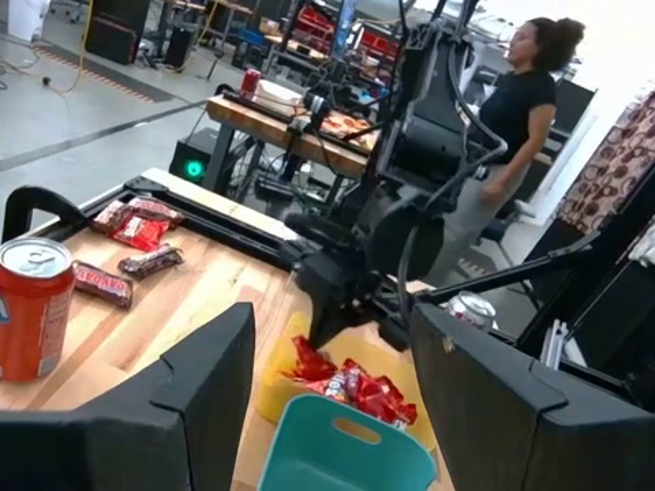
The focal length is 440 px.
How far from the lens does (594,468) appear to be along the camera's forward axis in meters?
0.05

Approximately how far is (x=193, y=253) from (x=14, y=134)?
2783 millimetres

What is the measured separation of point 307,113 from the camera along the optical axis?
1.88 metres

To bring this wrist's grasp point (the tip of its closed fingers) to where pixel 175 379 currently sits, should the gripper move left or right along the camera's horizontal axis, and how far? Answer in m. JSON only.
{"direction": "left", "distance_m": 0.026}

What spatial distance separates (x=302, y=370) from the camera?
476 millimetres

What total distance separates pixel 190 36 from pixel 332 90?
175.85 inches

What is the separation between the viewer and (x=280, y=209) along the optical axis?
288.9 centimetres

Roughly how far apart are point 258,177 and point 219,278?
227.6cm

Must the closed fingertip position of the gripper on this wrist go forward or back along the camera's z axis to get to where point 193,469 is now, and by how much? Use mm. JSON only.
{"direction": "back", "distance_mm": 50}

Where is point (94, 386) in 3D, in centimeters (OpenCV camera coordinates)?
(-22.5, 13.6, 40.9)

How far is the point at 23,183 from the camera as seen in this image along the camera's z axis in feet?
7.38

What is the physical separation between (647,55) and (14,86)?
5506 millimetres

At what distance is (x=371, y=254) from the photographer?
1.245ft

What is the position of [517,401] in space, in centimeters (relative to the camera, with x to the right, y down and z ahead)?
(2.7, 2.3, 6.6)

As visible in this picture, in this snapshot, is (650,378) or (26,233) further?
(650,378)

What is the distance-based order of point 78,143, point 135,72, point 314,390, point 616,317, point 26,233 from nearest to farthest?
point 314,390 < point 26,233 < point 616,317 < point 78,143 < point 135,72

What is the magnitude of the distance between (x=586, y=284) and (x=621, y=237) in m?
0.08

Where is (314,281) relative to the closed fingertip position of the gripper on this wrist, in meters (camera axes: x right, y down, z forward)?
(-0.016, 0.015, 0.319)

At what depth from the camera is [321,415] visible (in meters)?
0.41

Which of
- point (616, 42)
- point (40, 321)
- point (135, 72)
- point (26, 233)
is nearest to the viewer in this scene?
point (40, 321)

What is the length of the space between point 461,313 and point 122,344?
435mm

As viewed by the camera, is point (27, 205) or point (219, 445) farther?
point (27, 205)

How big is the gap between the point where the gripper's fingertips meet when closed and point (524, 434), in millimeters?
53

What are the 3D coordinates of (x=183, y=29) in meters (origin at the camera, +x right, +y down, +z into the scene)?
(-1.794, -2.687, 5.371)

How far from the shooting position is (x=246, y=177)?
2.77 meters

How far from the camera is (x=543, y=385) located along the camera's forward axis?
0.07 m
